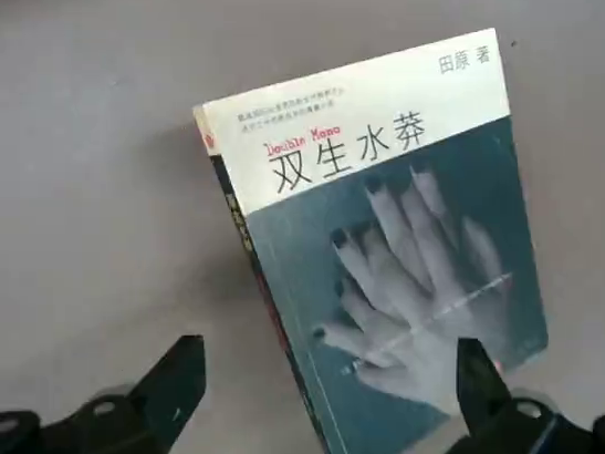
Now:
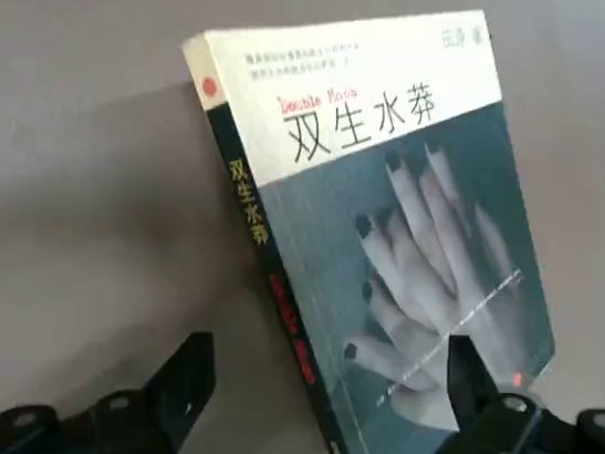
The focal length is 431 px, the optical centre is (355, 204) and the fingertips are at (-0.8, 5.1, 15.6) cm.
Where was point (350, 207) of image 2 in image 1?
[327, 224]
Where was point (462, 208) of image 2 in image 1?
[448, 219]
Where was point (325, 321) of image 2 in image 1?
[298, 312]
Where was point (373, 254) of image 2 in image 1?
[347, 260]
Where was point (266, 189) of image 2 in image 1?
[251, 216]
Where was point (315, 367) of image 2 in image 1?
[288, 343]
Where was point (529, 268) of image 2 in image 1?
[523, 271]
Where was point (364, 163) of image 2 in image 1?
[343, 187]
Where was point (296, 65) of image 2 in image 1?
[283, 114]
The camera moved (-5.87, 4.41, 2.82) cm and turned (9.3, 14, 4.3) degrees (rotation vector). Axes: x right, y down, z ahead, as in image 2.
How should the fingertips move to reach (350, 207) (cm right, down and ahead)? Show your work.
In image 1: (327, 224)
Lens distortion: small
With the camera's turn undone = (327, 224) rotated by (-9.3, -14, -4.3) degrees = (220, 305)
Parallax in x = 220 − 350 = -130 px
Pixels from centre = 220 − 355 = -135 px
Depth = (focal length × move right − pixels from centre × move ahead) / parallax = (431 × (-5.87) − (-135) × 2.82) / (-130) = (-2529.97 − (-380.7)) / (-130) = -2149.27 / (-130) = 16.5 cm
Right of the camera = (x − centre x) × depth / focal length = (350 − 355) × 16.5 / 431 = -0.2 cm
Down from the camera = (y − centre y) × depth / focal length = (207 − 204) × 16.5 / 431 = 0.1 cm
From the fingertips = (right, down, depth) − fingertips = (-0.2, 0.1, 16.5) − (-0.8, 5.1, 15.6) = (0.6, -5.0, 0.9) cm
Would the fingertips close on that exact spot? no
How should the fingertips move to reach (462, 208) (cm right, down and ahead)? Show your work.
In image 1: (448, 219)
Lens distortion: small
With the camera's turn undone = (448, 219) rotated by (-9.3, -14, -4.3) degrees = (345, 286)
Parallax in x = 345 − 462 = -117 px
Pixels from centre = 345 − 355 = -10 px
Depth = (focal length × move right − pixels from centre × move ahead) / parallax = (431 × (-5.87) − (-10) × 2.82) / (-117) = (-2529.97 − (-28.2)) / (-117) = -2501.77 / (-117) = 21.4 cm
Right of the camera = (x − centre x) × depth / focal length = (462 − 355) × 21.4 / 431 = 5.3 cm
Down from the camera = (y − centre y) × depth / focal length = (208 − 204) × 21.4 / 431 = 0.2 cm
From the fingertips = (right, down, depth) − fingertips = (5.3, 0.2, 21.4) − (-0.8, 5.1, 15.6) = (6.1, -4.9, 5.8) cm
Would the fingertips close on that exact spot? no
